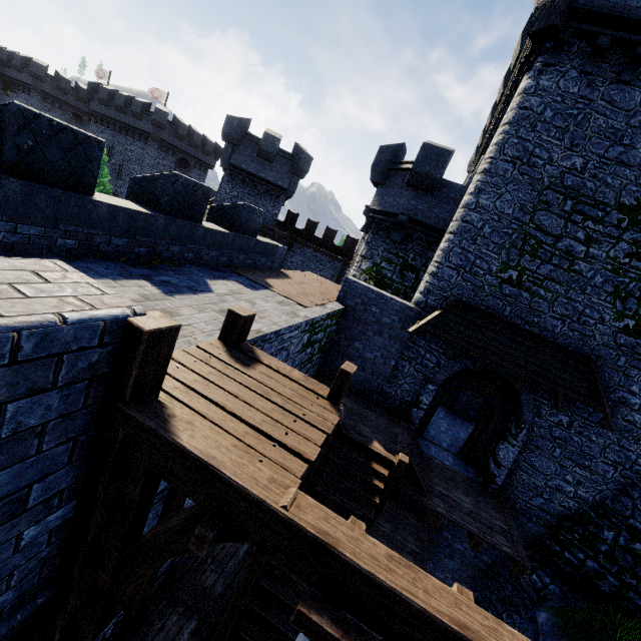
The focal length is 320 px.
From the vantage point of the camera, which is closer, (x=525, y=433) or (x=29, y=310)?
(x=29, y=310)

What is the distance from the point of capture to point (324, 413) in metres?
3.75

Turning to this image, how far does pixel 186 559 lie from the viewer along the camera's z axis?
752cm

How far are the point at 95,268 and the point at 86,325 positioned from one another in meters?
4.44

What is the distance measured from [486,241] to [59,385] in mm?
11528

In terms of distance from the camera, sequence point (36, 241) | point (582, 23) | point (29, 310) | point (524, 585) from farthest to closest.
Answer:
point (524, 585)
point (582, 23)
point (36, 241)
point (29, 310)

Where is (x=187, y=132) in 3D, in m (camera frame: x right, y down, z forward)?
(-16.16, -22.87, 39.03)

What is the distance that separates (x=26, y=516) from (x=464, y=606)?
2845 mm

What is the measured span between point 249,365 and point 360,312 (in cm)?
828

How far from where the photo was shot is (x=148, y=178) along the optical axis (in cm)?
739

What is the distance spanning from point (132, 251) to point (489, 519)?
39.7ft

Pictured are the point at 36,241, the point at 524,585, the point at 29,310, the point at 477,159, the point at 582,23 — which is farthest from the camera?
the point at 477,159

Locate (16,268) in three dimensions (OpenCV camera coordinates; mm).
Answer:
(-2006, -340, 2115)

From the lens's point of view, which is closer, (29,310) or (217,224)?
(29,310)

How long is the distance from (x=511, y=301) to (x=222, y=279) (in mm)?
9102

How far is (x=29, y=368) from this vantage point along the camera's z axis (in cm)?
172

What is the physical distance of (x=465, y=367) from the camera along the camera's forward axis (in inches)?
437

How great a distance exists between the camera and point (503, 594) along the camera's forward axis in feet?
36.3

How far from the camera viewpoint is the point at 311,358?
417 inches

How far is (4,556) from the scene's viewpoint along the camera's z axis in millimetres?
2139

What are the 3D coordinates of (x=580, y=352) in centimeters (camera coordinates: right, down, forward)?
(822, 100, 1013)

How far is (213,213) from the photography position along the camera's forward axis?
10375 millimetres

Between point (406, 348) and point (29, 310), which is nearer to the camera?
point (29, 310)
